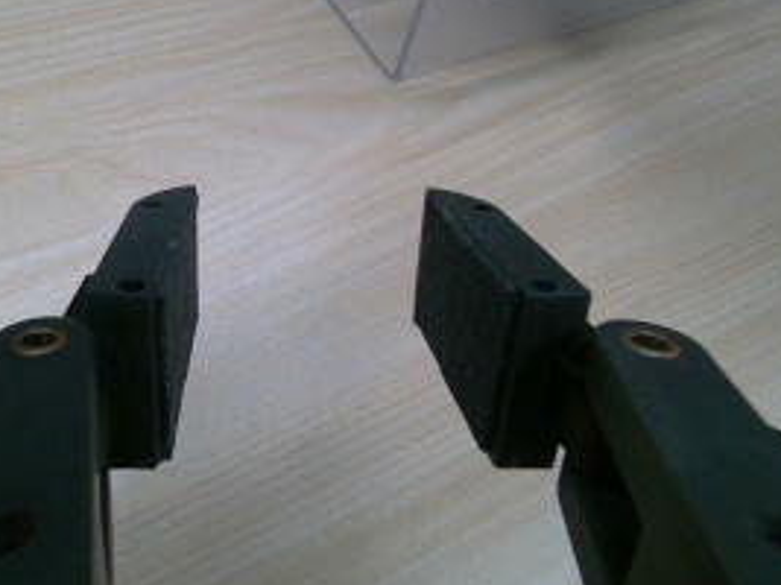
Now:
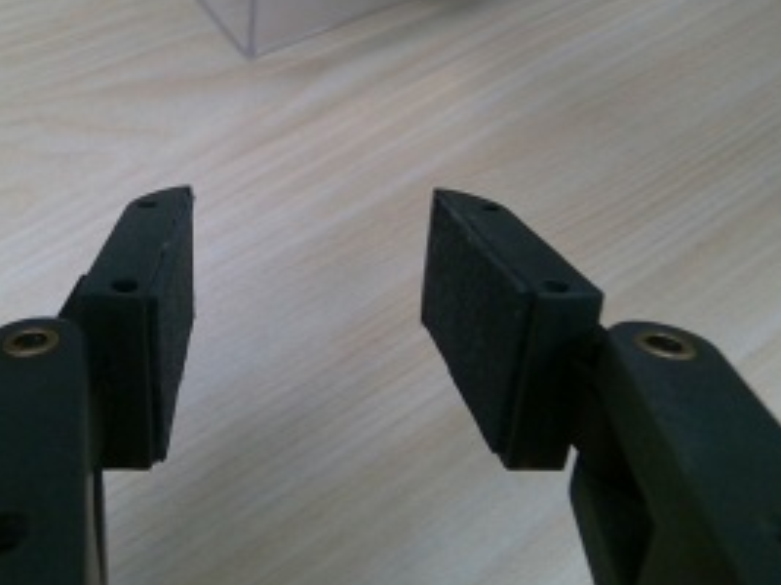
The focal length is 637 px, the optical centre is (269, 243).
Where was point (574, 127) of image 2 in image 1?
[689, 172]
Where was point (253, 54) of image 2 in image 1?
[398, 77]
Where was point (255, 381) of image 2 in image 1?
[407, 370]
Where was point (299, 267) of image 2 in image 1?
hidden
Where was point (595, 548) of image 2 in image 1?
on the gripper
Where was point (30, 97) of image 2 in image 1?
[201, 99]
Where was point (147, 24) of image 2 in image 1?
[301, 42]
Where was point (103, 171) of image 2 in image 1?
[268, 170]
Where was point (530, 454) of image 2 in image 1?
on the gripper
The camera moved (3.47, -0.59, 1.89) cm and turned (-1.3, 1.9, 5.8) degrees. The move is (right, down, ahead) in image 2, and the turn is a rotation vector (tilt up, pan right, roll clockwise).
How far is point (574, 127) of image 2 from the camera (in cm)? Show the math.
Same point in image 1: (689, 172)
Lens distortion: small
With the camera's turn undone = (689, 172) rotated by (1.3, -1.9, -5.8) degrees = (651, 119)
Parallax in x = 651 − 574 = 77 px
Pixels from centre = 651 − 269 = 382 px
Depth = (focal length × move right − pixels from centre × move ahead) / parallax = (637 × 3.47 − 382 × 1.89) / 77 = (2210.39 − 721.98) / 77 = 1488.41 / 77 = 19.3 cm
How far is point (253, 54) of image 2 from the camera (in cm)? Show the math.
Same point in image 1: (398, 77)
Lens distortion: small
With the camera's turn undone = (398, 77) rotated by (1.3, -1.9, -5.8) degrees = (359, 51)
Parallax in x = 359 − 253 = 106 px
Pixels from centre = 359 − 269 = 90 px
Depth = (focal length × move right − pixels from centre × move ahead) / parallax = (637 × 3.47 − 90 × 1.89) / 106 = (2210.39 − 170.1) / 106 = 2040.29 / 106 = 19.2 cm
